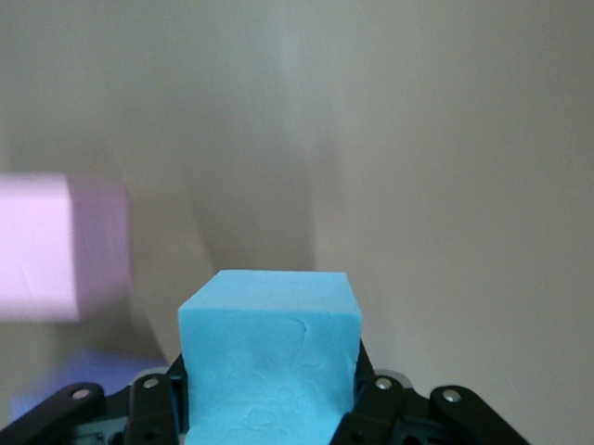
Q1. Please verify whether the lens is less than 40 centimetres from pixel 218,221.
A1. yes

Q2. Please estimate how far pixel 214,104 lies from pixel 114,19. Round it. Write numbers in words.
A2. eight centimetres

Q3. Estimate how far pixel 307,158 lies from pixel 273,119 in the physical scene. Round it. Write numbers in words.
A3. three centimetres

